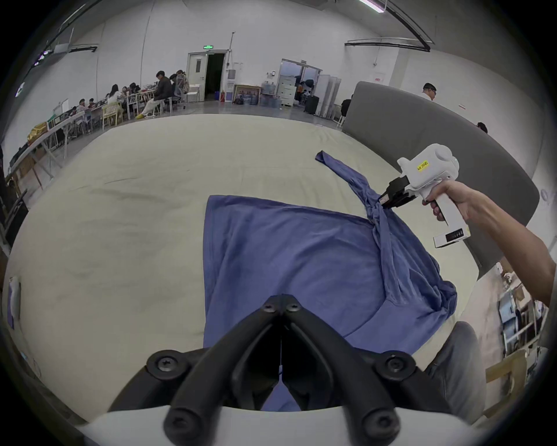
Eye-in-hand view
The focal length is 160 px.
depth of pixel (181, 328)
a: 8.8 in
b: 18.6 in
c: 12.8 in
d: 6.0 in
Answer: d: 6.0 in
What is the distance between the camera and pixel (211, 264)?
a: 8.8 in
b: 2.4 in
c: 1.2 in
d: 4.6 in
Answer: a: 8.8 in
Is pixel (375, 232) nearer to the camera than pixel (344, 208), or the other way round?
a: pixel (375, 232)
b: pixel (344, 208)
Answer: a: pixel (375, 232)
